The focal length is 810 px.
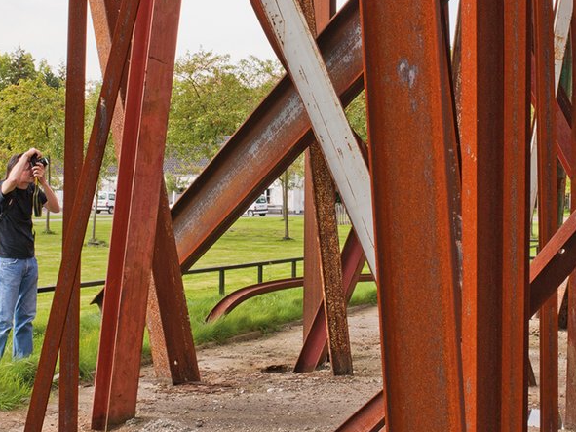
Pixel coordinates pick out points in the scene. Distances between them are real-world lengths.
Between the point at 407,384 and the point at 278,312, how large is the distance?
7.41m

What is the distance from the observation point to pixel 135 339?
4.80m

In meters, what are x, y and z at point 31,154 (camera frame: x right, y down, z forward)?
(-1.95, -0.47, 6.16)

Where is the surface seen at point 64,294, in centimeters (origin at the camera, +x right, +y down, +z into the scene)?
(-108, 38, 391)

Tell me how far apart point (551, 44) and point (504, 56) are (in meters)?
2.29

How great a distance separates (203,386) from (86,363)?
3.50ft

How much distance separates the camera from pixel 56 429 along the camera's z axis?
471cm

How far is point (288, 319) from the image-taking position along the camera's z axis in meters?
8.86

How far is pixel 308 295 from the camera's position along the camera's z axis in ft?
22.5

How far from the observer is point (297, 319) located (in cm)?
902

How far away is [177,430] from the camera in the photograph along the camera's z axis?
4.55 metres

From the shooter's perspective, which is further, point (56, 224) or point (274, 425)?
point (56, 224)

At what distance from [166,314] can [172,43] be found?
1961 mm

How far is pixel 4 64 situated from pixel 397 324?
42.9 m

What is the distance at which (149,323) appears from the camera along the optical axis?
5990 millimetres

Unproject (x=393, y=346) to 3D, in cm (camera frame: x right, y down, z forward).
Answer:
(20, 24, 151)

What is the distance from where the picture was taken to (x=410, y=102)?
148cm

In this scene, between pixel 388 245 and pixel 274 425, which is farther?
pixel 274 425

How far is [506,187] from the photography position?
1.77 m

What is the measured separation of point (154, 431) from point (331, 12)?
12.3 feet

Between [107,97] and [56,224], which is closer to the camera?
[107,97]

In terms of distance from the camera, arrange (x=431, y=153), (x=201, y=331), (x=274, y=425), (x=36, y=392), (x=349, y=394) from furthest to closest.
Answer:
(x=201, y=331) > (x=349, y=394) > (x=274, y=425) > (x=36, y=392) > (x=431, y=153)

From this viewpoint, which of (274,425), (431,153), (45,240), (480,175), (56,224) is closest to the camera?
(431,153)
